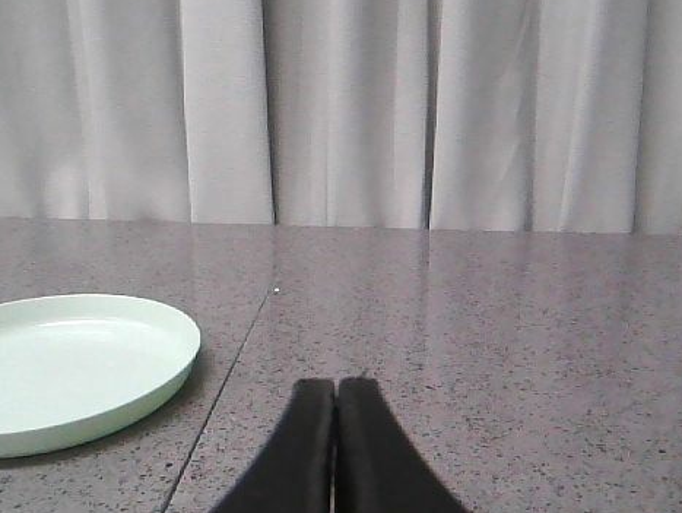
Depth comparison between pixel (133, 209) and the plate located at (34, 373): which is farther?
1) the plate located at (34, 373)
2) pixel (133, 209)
2

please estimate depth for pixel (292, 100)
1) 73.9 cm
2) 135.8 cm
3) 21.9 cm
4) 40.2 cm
1

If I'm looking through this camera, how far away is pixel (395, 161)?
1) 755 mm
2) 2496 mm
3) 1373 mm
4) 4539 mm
1

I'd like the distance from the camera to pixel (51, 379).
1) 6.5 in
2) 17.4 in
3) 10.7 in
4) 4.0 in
2

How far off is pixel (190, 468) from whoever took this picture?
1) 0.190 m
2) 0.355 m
2

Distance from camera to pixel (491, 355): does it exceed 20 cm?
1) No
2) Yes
2

